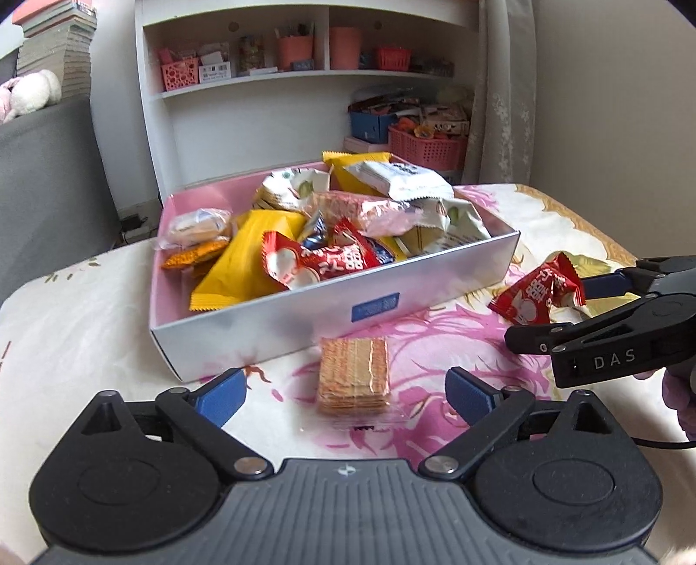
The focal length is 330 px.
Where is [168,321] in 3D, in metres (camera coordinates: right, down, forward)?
(-0.102, 0.015, 0.168)

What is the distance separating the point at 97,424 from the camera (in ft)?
0.22

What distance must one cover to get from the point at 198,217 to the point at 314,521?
0.21 meters

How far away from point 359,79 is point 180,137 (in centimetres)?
65.5

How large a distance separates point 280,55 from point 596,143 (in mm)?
935

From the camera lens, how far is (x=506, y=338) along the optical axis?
0.18 metres

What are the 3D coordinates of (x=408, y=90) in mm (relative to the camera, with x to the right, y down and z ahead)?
(220, -709, 940)

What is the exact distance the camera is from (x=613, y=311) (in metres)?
0.12

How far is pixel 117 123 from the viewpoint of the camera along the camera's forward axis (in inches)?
27.90

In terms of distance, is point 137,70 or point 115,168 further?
point 115,168

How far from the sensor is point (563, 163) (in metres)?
0.72

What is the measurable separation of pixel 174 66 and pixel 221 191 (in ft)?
2.24

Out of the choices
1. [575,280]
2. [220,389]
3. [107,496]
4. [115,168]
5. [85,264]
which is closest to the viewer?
[107,496]

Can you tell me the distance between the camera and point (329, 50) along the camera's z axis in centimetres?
75.2

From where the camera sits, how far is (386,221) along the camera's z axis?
198 millimetres

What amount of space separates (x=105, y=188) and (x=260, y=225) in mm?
921

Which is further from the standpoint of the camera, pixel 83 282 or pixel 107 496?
pixel 83 282

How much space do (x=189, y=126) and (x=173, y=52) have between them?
306 millimetres

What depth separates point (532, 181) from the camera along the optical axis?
850mm

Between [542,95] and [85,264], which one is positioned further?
[542,95]

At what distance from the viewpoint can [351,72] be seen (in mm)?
795

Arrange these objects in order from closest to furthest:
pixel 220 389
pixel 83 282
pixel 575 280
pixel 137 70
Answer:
pixel 220 389, pixel 575 280, pixel 83 282, pixel 137 70

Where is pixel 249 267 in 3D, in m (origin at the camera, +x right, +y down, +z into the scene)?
(-0.057, -0.016, 0.186)
